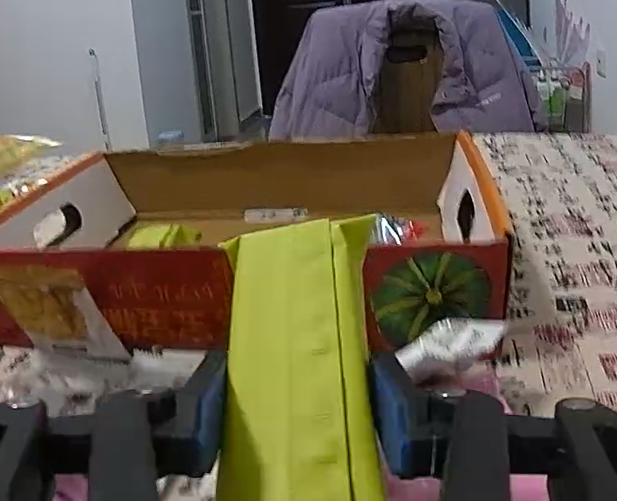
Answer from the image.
Do you think point (239,288) or point (573,146) is closer to the camera? Point (239,288) is in front.
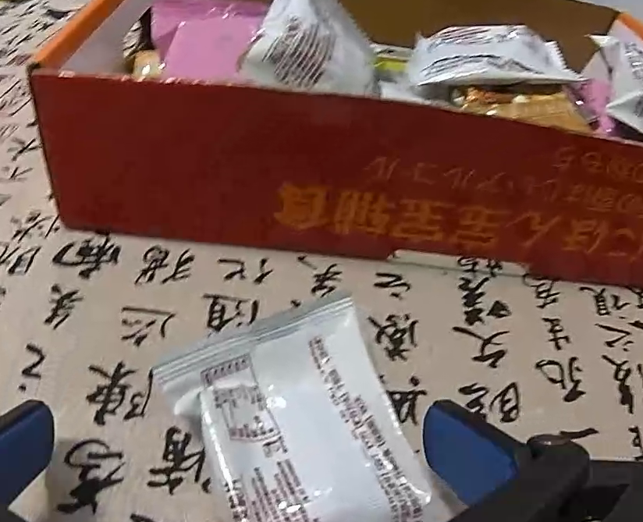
Do you think point (504,511) or point (269,472) is closer to the camera? Point (504,511) is in front.
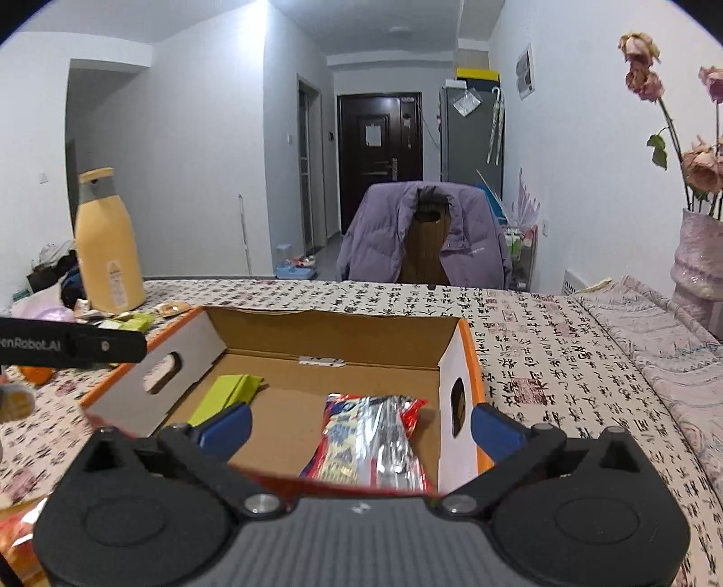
Do you think point (408,131) or point (272,217) is closer to the camera? Point (272,217) is in front.
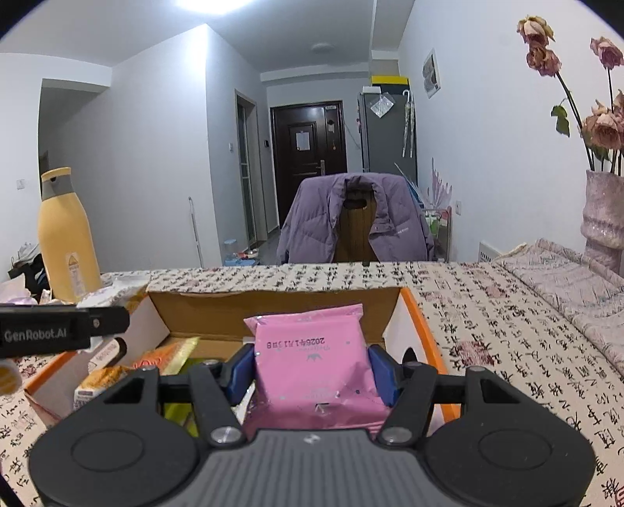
Do you think point (322,277) or point (445,90) is closer to the camera? Point (322,277) is in front.
